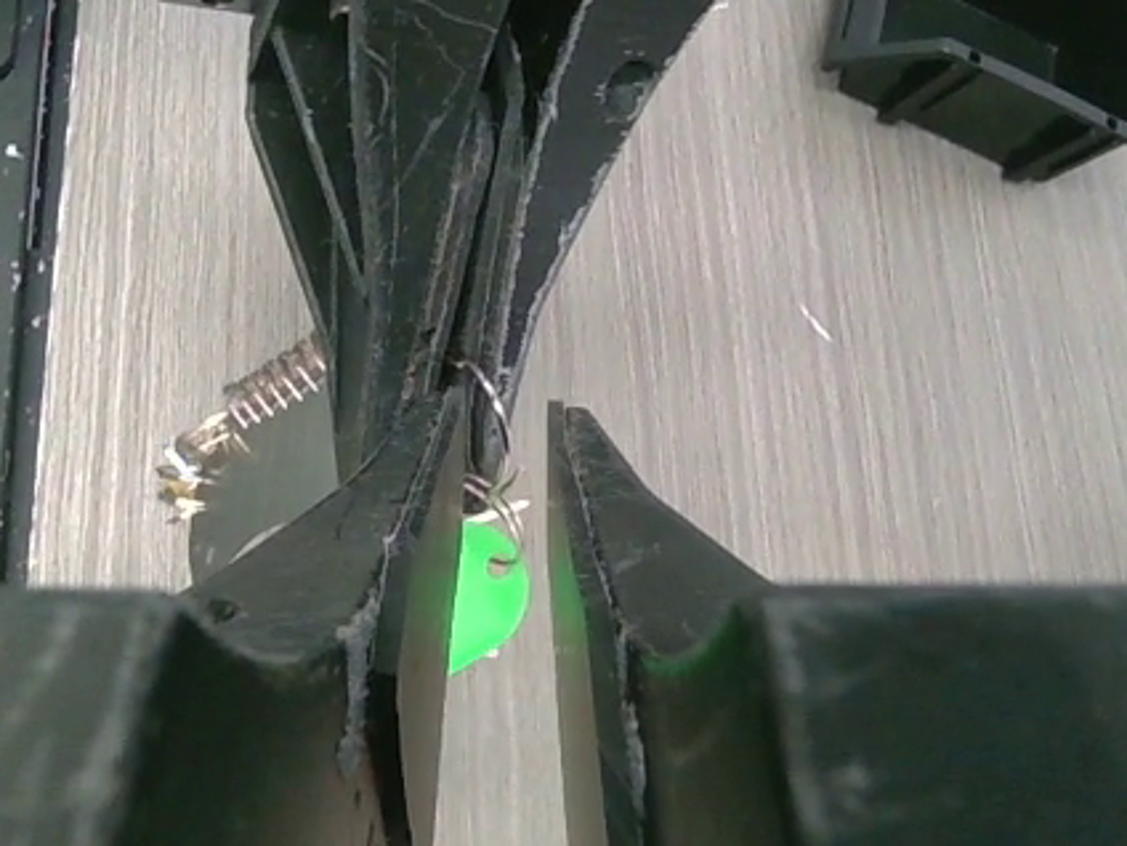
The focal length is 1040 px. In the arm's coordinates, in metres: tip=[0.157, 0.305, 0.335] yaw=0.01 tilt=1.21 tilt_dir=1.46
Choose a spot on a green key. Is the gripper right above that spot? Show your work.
Green key: at (474, 615)
Going straight down, the gripper lands at: (471, 441)
Offset right in the picture ≈ 0.004 m
Offset up in the picture ≈ -0.026 m
Picture right, in the arm's axes = (cos(yaw), sin(yaw)) = (cos(0.01), sin(0.01)) = (1.000, 0.010)
Picture up, in the arm's axes = (-sin(yaw), cos(yaw)) = (-0.010, 1.000)
Move = offset right × picture right + offset up × picture up = 0.004 × (1.000, 0.010) + (-0.026) × (-0.010, 1.000) = (0.004, -0.026) m
Target = tip + move = (0.157, 0.305) + (0.004, -0.026) = (0.161, 0.279) m
Distance to move = √(0.004² + (-0.026)²) = 0.026 m
Lined up (within 0.02 m)? 0.026 ≥ 0.02, so no
